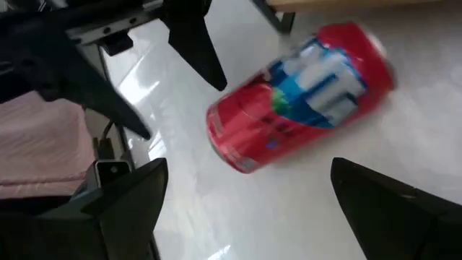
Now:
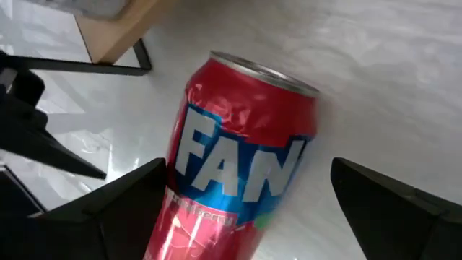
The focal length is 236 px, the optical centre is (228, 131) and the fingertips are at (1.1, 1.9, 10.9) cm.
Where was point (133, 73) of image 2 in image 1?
[276, 27]
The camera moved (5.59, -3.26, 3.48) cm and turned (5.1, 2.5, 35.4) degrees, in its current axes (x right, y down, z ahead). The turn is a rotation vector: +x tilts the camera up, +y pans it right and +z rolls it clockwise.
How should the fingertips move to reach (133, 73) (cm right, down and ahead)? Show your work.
In image 1: (276, 27)
Lens distortion: small
Corrected for the turn = (276, 27) rotated by (-5.1, -2.5, -35.4) degrees = (204, 45)
Parallax in x = 204 − 133 = 71 px
Pixels from centre = 204 − 228 = -24 px
Depth = (focal length × move right − pixels from centre × move ahead) / parallax = (236 × 5.59 − (-24) × 3.48) / 71 = (1319.24 − (-83.52)) / 71 = 1402.76 / 71 = 19.8 cm
Right of the camera = (x − centre x) × depth / focal length = (133 − 228) × 19.8 / 236 = -8.0 cm
Down from the camera = (y − centre y) × depth / focal length = (73 − 131) × 19.8 / 236 = -4.9 cm
Offset = (right, down, depth) − fingertips = (-8.0, -4.9, 19.8) − (1.1, 1.9, 10.9) = (-9.1, -6.8, 8.9) cm
Would closing now pinch that exact spot? no
